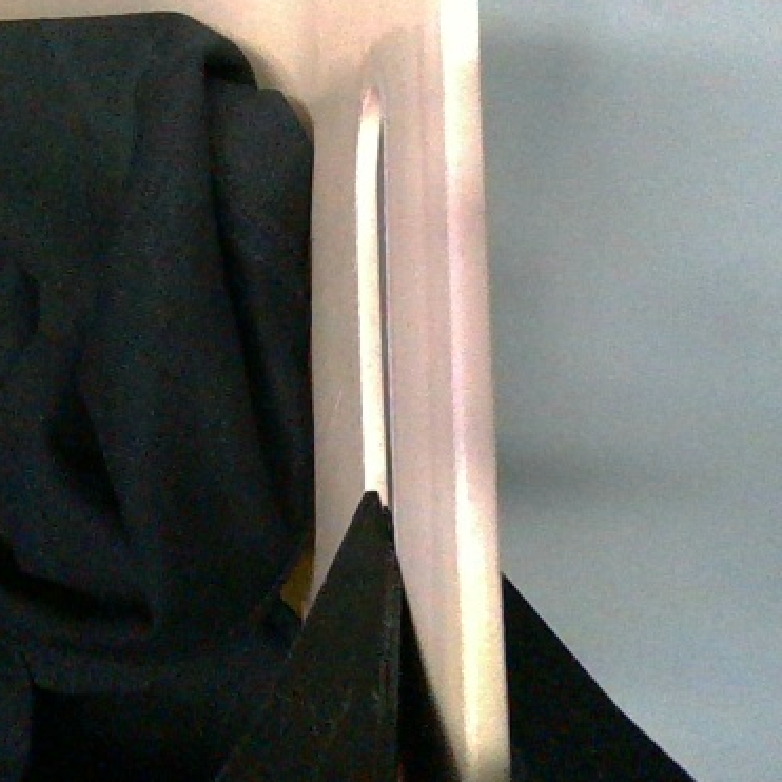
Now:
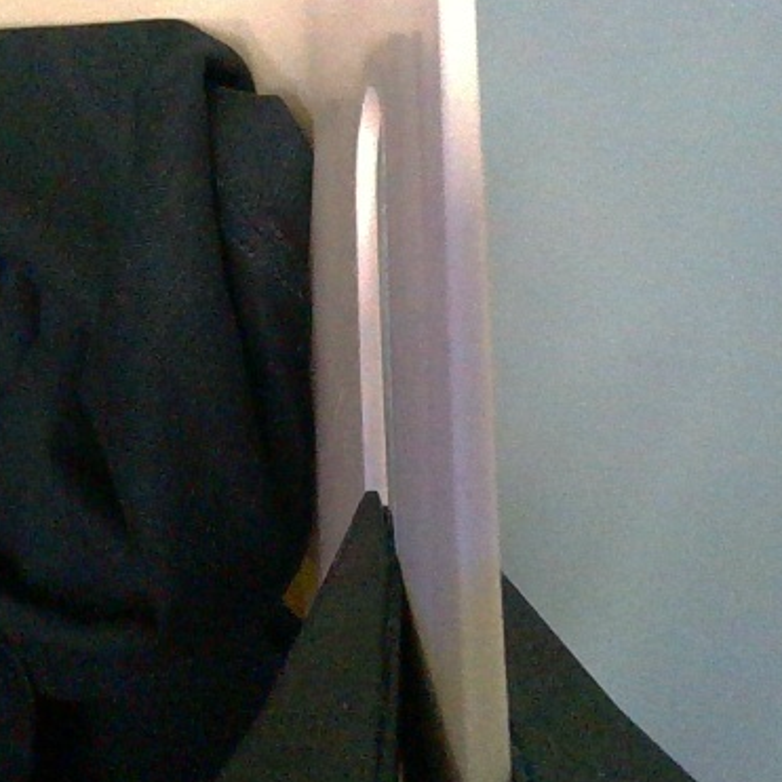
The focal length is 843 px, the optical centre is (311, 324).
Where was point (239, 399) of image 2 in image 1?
[243, 393]
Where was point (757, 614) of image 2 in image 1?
[761, 613]
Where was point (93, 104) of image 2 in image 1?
[97, 94]
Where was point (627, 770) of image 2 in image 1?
on the gripper
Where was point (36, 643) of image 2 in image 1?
[37, 639]
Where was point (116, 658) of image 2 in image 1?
[118, 655]
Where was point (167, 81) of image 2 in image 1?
[172, 70]
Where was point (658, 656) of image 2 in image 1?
[661, 655]
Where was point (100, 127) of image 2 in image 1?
[103, 117]
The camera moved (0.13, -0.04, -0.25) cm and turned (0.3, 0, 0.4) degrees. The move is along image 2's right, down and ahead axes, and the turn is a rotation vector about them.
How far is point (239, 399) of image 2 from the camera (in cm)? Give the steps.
Same point in image 1: (243, 393)
Lens distortion: small
Without the rotation = (243, 393) rotated by (-0.3, 0, -0.4) degrees = (243, 398)
Shift in x = 243 - 239 = 4 px, too small to triangulate
Depth ≈ 17.0 cm
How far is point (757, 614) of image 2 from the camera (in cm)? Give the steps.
Same point in image 1: (761, 613)
Lens distortion: small
Without the rotation = (761, 613) rotated by (-0.3, 0, -0.4) degrees = (764, 615)
Shift in x = 764 - 757 = 7 px, too small to triangulate
Depth ≈ 33.9 cm
